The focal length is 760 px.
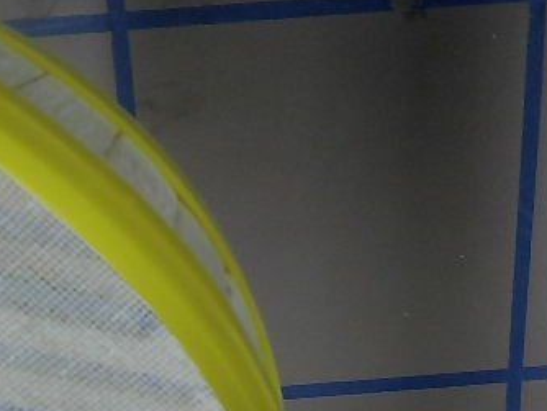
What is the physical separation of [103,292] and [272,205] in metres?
0.317

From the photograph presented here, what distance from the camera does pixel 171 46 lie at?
435mm

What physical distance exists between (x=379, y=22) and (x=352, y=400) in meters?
0.239

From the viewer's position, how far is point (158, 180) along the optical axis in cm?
13.3

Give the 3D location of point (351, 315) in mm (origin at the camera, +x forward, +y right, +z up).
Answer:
(481, 50, -70)

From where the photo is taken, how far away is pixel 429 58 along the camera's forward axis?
44.7 centimetres

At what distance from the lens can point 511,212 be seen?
0.473 meters

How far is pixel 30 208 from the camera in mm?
141

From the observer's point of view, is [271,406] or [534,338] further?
[534,338]

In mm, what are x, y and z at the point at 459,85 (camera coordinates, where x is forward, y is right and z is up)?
(452, 107, 69)

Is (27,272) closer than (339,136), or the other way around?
(27,272)

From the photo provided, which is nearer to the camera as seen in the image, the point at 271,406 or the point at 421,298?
the point at 271,406

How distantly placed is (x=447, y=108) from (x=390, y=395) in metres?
0.188

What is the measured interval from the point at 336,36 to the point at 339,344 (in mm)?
190

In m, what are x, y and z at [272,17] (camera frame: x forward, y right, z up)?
(0.436, -0.001, 0.105)

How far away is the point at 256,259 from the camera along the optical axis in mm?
468

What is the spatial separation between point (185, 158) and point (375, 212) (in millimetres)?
120

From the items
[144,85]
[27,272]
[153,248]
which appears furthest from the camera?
[144,85]

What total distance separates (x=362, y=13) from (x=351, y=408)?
249mm

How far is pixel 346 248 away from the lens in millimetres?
470

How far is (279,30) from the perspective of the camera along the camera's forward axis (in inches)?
17.23

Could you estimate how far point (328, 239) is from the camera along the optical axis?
0.468 meters

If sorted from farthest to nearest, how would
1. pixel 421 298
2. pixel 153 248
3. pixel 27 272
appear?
pixel 421 298 > pixel 27 272 > pixel 153 248
